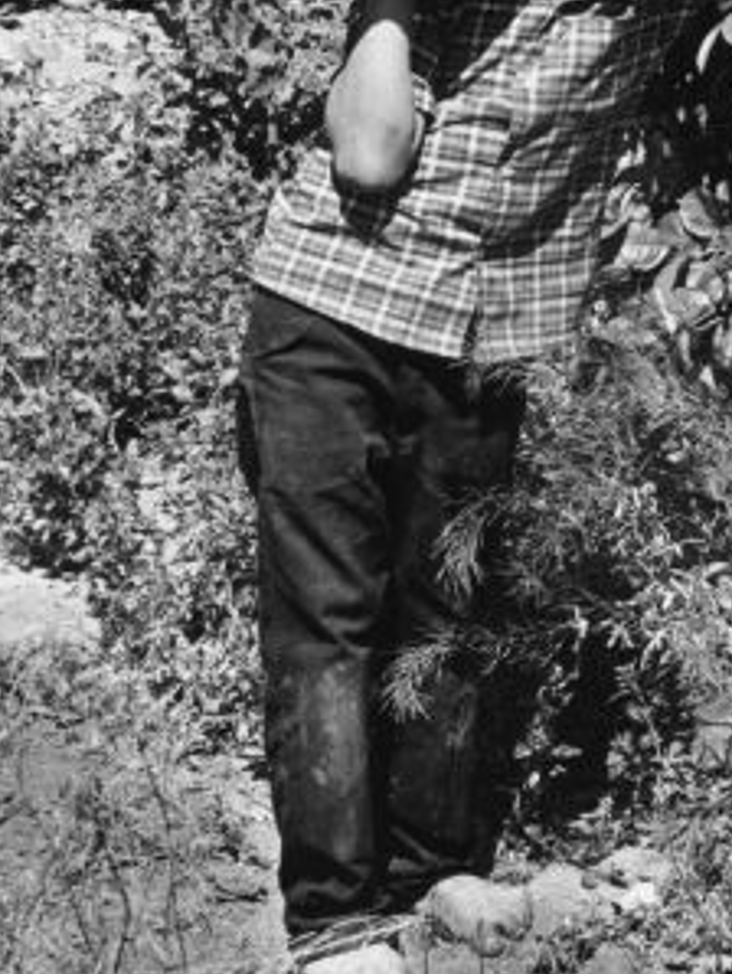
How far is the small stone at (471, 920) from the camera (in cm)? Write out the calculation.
Opposite edges: (423, 913), (531, 913)
True size ≈ 11.7 cm
Apparent size = 531 - 423 = 108 px
Focal length ≈ 2750 px
Depth = focal length × true size / apparent size = 2750 × 11.7 / 108 = 297.9 cm
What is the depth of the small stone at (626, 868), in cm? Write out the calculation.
Opposite edges: (591, 869), (670, 876)
True size ≈ 9.2 cm
Apparent size = √((670 - 591)² + (876 - 869)²) = 79 px
Depth = focal length × true size / apparent size = 2750 × 9.2 / 79 = 320.3 cm
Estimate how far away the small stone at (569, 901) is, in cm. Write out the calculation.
Opposite edges: (528, 902), (608, 902)
True size ≈ 9.1 cm
Apparent size = 608 - 528 = 80 px
Depth = focal length × true size / apparent size = 2750 × 9.1 / 80 = 312.8 cm
